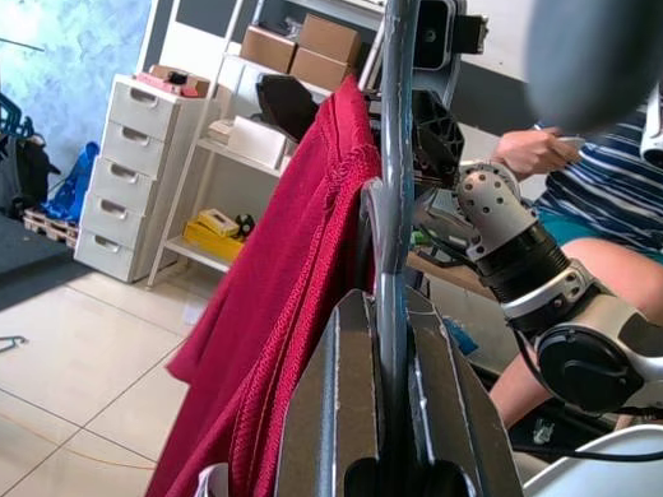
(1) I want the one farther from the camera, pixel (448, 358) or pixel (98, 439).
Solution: Pixel (98, 439)
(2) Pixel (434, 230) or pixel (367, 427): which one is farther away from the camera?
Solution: Pixel (434, 230)
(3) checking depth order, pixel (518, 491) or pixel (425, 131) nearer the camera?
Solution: Pixel (518, 491)
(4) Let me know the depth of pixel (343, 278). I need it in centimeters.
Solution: 11.2 centimetres
